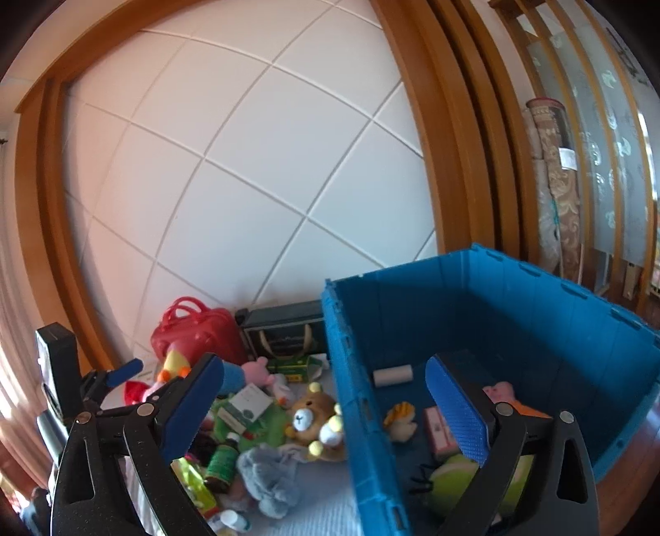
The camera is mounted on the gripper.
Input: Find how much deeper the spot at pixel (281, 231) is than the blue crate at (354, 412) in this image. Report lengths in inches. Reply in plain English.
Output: By about 24.3 inches.
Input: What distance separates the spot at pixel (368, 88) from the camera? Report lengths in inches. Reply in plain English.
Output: Close to 27.7 inches.
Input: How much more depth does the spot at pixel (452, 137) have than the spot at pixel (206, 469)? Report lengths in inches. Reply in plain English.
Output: 11.8 inches farther.
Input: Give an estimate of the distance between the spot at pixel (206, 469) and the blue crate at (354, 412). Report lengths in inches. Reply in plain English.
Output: Best guess: 15.9 inches.
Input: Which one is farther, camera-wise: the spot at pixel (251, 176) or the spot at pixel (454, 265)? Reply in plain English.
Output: I think the spot at pixel (251, 176).
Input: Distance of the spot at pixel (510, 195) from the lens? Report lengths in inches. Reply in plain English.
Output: Somewhere near 27.9 inches.
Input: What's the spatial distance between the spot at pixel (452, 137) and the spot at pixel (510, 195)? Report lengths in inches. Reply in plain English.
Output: Looks like 11.9 inches.
